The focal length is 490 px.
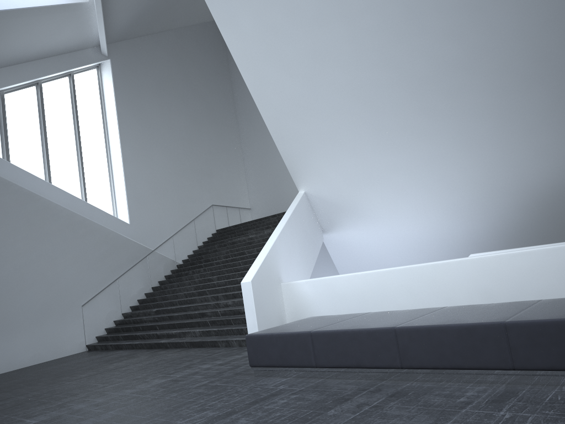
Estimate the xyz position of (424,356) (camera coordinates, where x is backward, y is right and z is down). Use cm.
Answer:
(-500, 145, 148)

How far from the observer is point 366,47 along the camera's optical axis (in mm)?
9697

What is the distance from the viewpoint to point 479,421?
368 cm

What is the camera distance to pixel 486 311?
5361 mm

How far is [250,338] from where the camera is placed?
6632 mm

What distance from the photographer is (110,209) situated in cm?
1658

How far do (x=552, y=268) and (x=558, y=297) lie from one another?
17.5 inches

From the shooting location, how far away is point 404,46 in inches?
366

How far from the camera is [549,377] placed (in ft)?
14.0

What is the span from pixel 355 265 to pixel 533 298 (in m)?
10.2

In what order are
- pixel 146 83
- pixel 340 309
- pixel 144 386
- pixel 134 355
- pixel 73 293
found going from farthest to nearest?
pixel 146 83, pixel 73 293, pixel 134 355, pixel 340 309, pixel 144 386

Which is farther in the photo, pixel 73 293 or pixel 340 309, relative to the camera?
pixel 73 293

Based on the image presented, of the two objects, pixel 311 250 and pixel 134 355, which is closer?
pixel 134 355

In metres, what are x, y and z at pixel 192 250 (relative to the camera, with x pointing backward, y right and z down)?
(-19.27, -3.55, 1.51)

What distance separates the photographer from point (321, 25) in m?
9.77

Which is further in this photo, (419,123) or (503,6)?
(419,123)

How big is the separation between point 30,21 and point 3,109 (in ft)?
8.49

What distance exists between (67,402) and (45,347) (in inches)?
263

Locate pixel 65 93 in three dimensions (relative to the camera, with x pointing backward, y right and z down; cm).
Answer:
(-1581, -700, -382)

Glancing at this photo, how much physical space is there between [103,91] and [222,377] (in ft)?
43.8

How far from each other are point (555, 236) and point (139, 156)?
1327cm

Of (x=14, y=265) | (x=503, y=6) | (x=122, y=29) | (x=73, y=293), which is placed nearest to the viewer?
(x=503, y=6)

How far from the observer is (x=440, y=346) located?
489 centimetres
